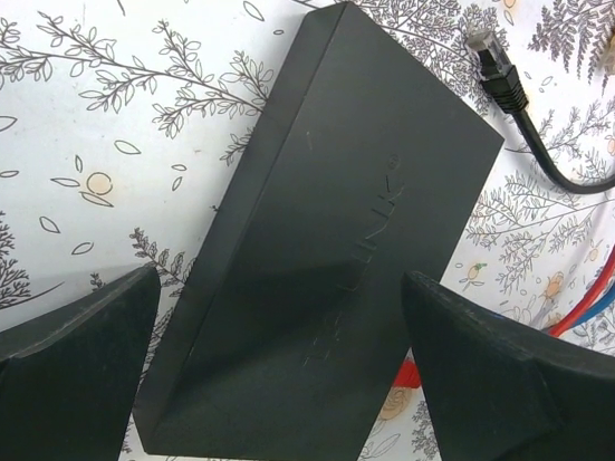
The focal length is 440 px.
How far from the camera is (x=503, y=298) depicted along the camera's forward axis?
272mm

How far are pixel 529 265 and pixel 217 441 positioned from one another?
0.218 meters

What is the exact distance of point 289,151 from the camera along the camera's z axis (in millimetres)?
138

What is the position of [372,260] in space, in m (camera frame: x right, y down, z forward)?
(0.024, 0.011, 0.168)

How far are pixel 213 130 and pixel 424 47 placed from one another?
102 millimetres

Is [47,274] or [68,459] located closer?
[68,459]

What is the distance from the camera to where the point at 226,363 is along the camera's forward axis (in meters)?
0.144

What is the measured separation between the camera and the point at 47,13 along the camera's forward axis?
11.5 centimetres

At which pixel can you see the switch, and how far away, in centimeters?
[326, 236], 15.3 centimeters

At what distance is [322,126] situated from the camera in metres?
0.142

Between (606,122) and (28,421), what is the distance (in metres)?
0.334

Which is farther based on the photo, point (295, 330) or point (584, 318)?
point (584, 318)

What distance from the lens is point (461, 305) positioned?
0.110m

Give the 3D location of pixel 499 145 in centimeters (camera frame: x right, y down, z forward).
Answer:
(8.2, -3.6, 19.1)

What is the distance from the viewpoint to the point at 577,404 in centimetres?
6.3

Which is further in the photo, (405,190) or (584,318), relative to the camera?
(584,318)

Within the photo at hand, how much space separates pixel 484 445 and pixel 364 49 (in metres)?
0.116

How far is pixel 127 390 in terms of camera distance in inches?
4.72
